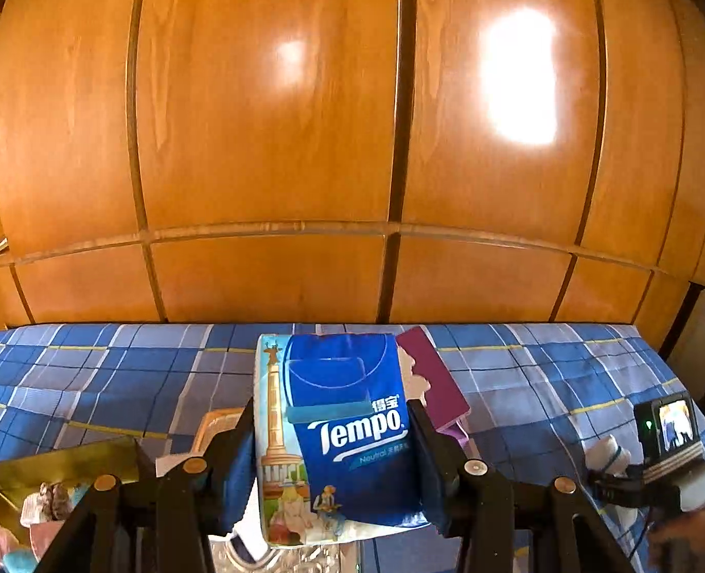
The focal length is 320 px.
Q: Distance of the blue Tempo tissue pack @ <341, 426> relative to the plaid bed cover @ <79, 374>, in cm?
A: Roughly 48.2 cm in a straight line.
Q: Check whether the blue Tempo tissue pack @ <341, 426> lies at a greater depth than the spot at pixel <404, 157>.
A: nope
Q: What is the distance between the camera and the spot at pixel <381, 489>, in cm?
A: That's 8.1 cm.
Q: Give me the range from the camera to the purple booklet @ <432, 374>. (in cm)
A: I'd say 21.0 cm.
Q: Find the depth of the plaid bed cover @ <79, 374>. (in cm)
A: The plaid bed cover @ <79, 374> sits about 33.2 cm away.
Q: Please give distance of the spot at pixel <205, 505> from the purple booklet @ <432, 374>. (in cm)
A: 17.9 cm
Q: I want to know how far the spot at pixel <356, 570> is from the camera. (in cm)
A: Approximately 11.7 cm.
